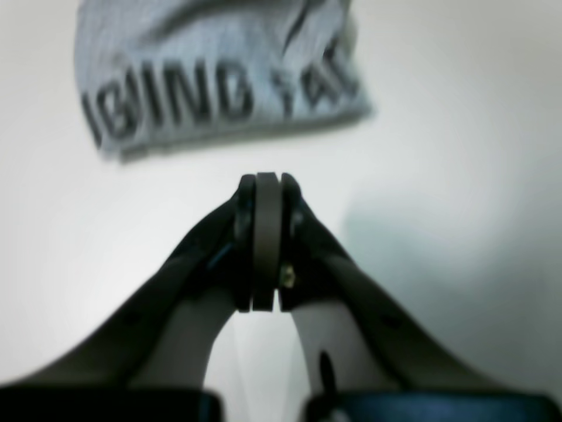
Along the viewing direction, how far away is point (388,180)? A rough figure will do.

around 23cm

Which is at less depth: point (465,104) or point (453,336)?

point (453,336)

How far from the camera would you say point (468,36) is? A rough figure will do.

around 26cm

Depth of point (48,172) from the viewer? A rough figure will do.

around 24cm

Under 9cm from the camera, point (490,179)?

no

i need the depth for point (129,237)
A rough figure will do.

around 22cm

